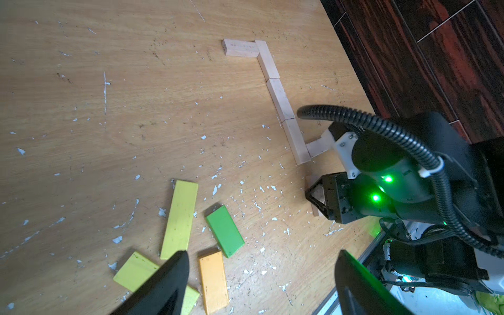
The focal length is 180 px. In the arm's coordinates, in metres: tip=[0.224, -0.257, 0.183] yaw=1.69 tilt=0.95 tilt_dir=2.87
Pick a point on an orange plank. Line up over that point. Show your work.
Orange plank: pixel (214, 282)
Where the gripper would land: (196, 245)
Offset right in the image: about 0.024 m
Offset up in the image: about -0.039 m
Image right, in the arm's axes = (cos(yaw), sin(yaw)) = (cos(1.69), sin(1.69)) = (-0.119, 0.993)
Image up, in the arm's axes = (-sin(yaw), cos(yaw)) = (-0.993, -0.119)
Move = offset right * image right + offset up * image up = 0.024 * (-0.119, 0.993) + (-0.039) * (-0.993, -0.119) = (0.036, 0.028) m
New position = tip + move = (0.224, -0.257) + (0.036, 0.028) = (0.260, -0.229) m
Distance to move = sqrt(0.036^2 + 0.028^2) = 0.046 m
Already lined up (within 0.02 m)? 0.046 >= 0.02, so no
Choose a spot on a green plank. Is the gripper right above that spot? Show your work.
Green plank: pixel (225, 232)
Where the gripper would land: (196, 245)
Offset right in the image: about 0.032 m
Offset up in the image: about 0.015 m
Image right, in the arm's axes = (cos(yaw), sin(yaw)) = (cos(1.69), sin(1.69)) = (-0.119, 0.993)
Image up, in the arm's axes = (-sin(yaw), cos(yaw)) = (-0.993, -0.119)
Move = offset right * image right + offset up * image up = 0.032 * (-0.119, 0.993) + 0.015 * (-0.993, -0.119) = (-0.019, 0.030) m
New position = tip + move = (0.224, -0.257) + (-0.019, 0.030) = (0.205, -0.227) m
Distance to move = sqrt((-0.019)^2 + 0.030^2) = 0.036 m
Lined up (within 0.02 m)? 0.036 >= 0.02, so no
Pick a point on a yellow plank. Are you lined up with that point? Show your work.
Yellow plank: pixel (179, 218)
Where the gripper would land: (196, 245)
Offset right in the image: about -0.028 m
Offset up in the image: about 0.030 m
Image right, in the arm's axes = (cos(yaw), sin(yaw)) = (cos(1.69), sin(1.69)) = (-0.119, 0.993)
Image up, in the arm's axes = (-sin(yaw), cos(yaw)) = (-0.993, -0.119)
Move = offset right * image right + offset up * image up = -0.028 * (-0.119, 0.993) + 0.030 * (-0.993, -0.119) = (-0.026, -0.031) m
New position = tip + move = (0.224, -0.257) + (-0.026, -0.031) = (0.198, -0.288) m
Distance to move = sqrt((-0.026)^2 + (-0.031)^2) = 0.040 m
Lined up (within 0.02 m)? 0.040 >= 0.02, so no
